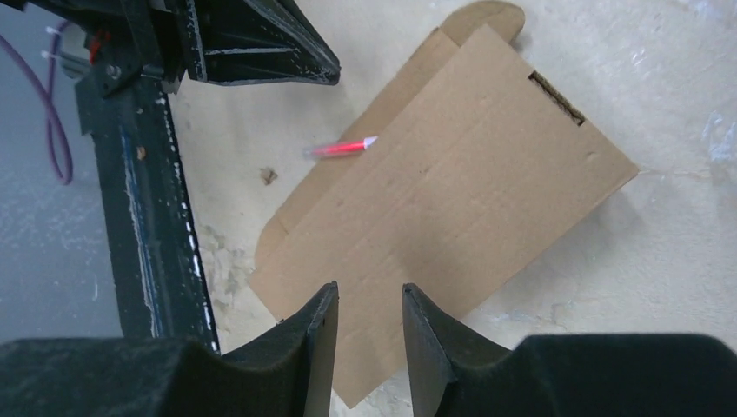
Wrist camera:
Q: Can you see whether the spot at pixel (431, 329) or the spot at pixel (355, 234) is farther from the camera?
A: spot at pixel (355, 234)
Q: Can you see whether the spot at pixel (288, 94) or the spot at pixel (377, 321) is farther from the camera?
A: spot at pixel (288, 94)
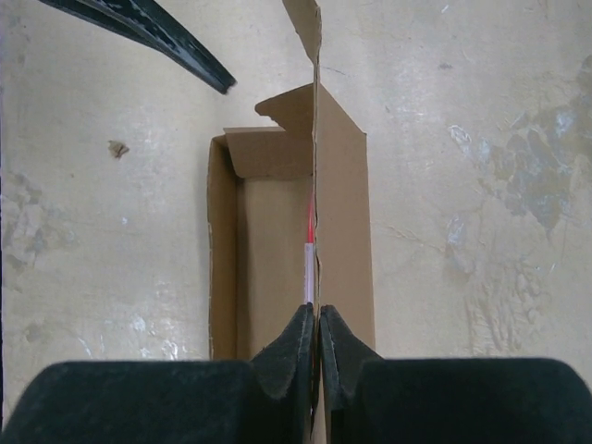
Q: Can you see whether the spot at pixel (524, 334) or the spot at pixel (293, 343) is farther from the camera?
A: spot at pixel (524, 334)
